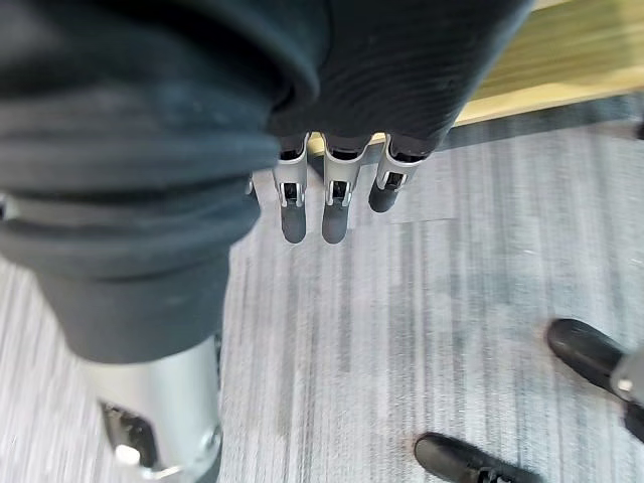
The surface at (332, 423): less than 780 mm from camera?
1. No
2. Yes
2. Yes

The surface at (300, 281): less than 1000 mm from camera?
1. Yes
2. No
1. Yes

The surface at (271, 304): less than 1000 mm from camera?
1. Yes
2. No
1. Yes

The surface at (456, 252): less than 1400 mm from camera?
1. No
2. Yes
2. Yes

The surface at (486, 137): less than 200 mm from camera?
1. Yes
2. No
2. No

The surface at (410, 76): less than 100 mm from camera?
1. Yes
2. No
1. Yes

